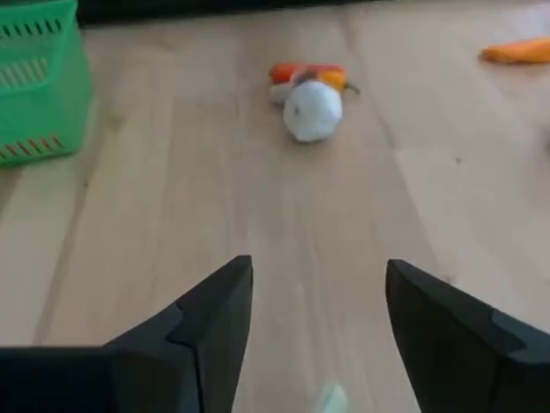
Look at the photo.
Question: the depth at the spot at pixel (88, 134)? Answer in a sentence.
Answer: The spot at pixel (88, 134) sits 26.1 cm from the camera.

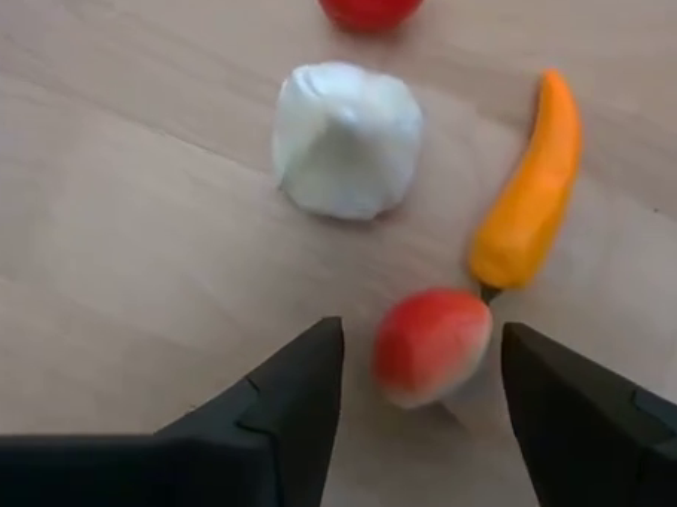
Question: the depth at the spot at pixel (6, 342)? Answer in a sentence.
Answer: The spot at pixel (6, 342) sits 12.5 cm from the camera.

